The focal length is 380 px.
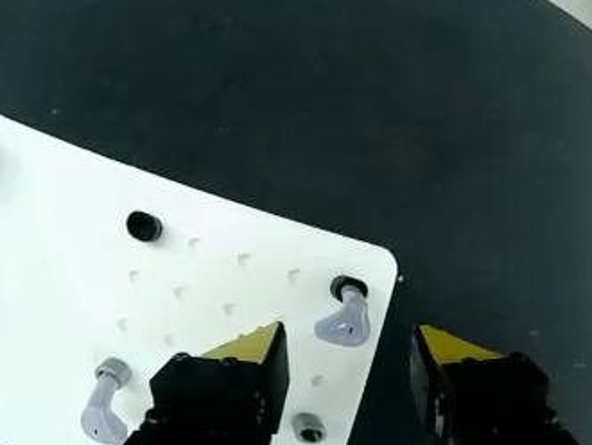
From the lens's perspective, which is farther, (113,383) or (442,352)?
(113,383)

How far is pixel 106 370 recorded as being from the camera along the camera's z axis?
12.3cm

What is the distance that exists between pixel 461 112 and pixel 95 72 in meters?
0.176

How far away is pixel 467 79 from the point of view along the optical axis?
16.8cm

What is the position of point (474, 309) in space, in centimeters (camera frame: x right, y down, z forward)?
(8.3, 4.3, 16.2)

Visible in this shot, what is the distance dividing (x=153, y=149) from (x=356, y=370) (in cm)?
12.3

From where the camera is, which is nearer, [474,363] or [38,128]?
[474,363]

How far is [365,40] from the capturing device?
0.532 ft

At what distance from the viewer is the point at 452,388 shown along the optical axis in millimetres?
76

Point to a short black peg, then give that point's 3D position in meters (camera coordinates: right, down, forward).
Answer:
(142,225), at (-0.056, 0.002, 0.131)

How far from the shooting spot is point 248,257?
0.472ft

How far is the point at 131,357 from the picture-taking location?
0.136 meters

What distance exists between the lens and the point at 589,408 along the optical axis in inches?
6.72

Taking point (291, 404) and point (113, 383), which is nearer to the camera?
point (113, 383)

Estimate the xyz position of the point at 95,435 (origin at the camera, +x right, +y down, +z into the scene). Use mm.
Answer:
(-70, 73, 101)

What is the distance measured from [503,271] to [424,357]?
0.319 ft

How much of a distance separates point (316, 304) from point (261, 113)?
0.081 metres

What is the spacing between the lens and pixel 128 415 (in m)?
0.134
